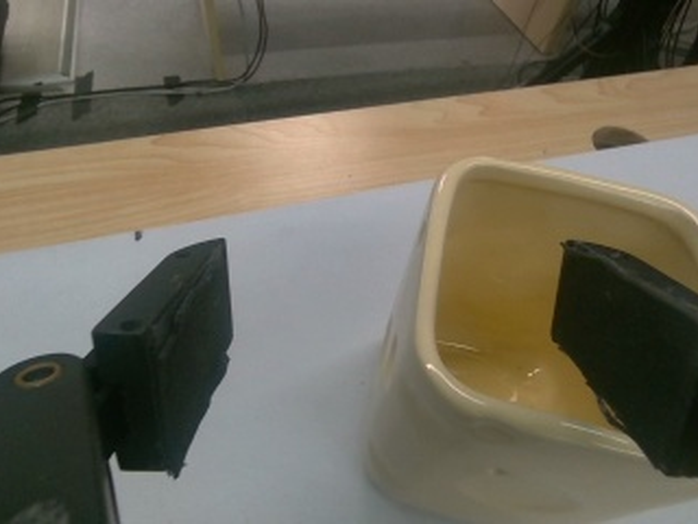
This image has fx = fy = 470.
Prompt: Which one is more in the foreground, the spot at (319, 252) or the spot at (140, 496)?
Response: spot at (140, 496)

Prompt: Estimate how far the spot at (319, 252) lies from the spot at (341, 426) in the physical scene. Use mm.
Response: 93

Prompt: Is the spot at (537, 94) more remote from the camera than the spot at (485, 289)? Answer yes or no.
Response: yes

